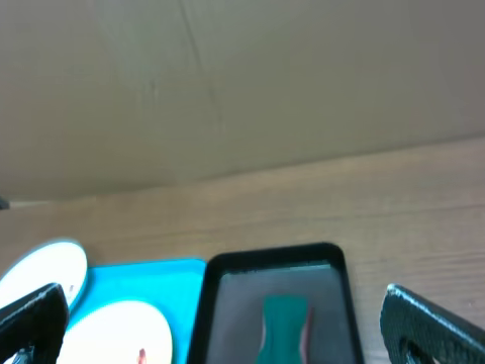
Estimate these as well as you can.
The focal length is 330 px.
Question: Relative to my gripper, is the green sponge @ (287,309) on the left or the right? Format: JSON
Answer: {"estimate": "right"}

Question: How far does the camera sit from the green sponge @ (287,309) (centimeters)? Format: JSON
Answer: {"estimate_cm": 38.3}

